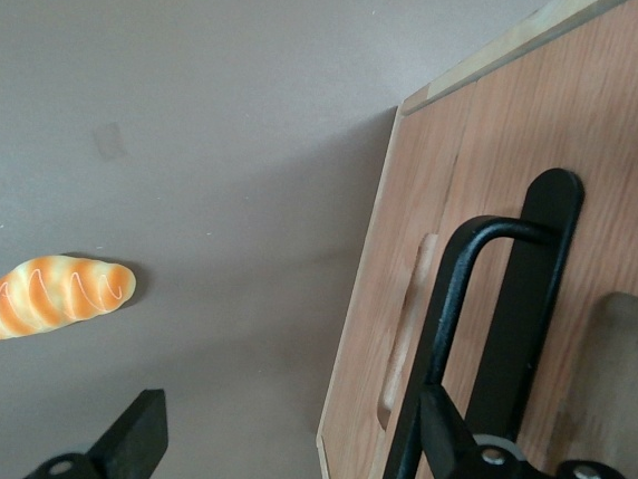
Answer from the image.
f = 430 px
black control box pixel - Can't see any black control box.
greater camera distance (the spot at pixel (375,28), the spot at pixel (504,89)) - The spot at pixel (375,28).
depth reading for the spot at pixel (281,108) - 0.386 meters.
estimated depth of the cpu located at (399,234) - Not in view.
